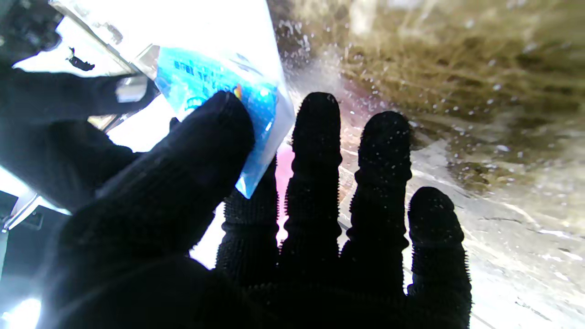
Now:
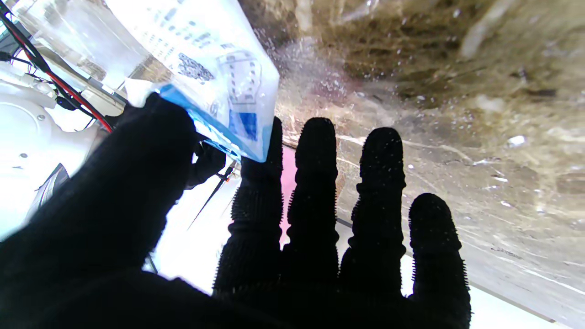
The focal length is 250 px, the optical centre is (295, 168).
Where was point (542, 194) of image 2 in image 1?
out of view
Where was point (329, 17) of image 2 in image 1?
[402, 22]
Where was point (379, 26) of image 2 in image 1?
[480, 47]
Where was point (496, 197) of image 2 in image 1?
[553, 267]
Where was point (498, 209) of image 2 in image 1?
[548, 277]
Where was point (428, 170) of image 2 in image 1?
[470, 218]
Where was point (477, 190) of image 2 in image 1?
[529, 254]
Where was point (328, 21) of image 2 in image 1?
[397, 27]
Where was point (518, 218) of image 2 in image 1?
[571, 292]
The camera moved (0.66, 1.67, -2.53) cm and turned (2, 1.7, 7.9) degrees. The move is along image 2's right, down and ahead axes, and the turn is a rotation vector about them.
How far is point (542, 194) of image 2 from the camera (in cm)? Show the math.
Same point in image 1: out of view, so can't triangulate
Depth by eye: about 11.4 cm
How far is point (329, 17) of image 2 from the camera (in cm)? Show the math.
Same point in image 1: (402, 22)
Lens distortion: small
Corrected for the turn = (402, 22) rotated by (-2, -1.7, -7.9) degrees = (372, 23)
Parallax in x = 372 - 329 = 43 px
Pixels from centre = 372 - 295 = 77 px
Depth = (focal length * move right - pixels from centre * move ahead) / parallax = (250 * 0.66 - 77 * (-2.53)) / 43 = (165 - (-194.81)) / 43 = 359.81 / 43 = 8.4 cm
